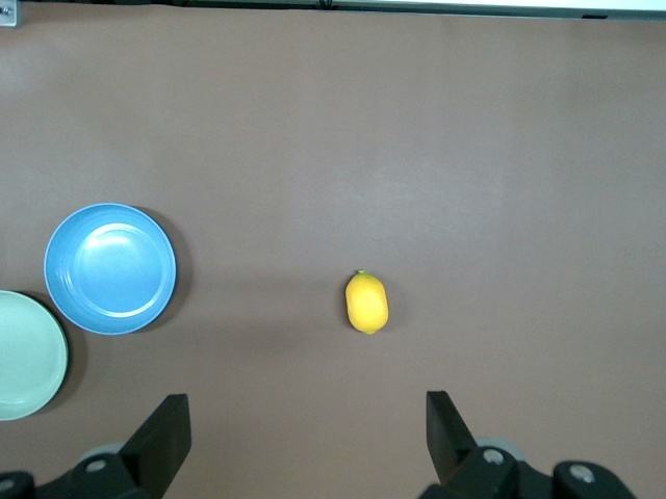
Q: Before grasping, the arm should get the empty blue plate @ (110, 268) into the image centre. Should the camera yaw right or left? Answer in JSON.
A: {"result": "left"}
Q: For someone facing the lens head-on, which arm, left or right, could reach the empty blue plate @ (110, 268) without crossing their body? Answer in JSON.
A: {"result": "right"}
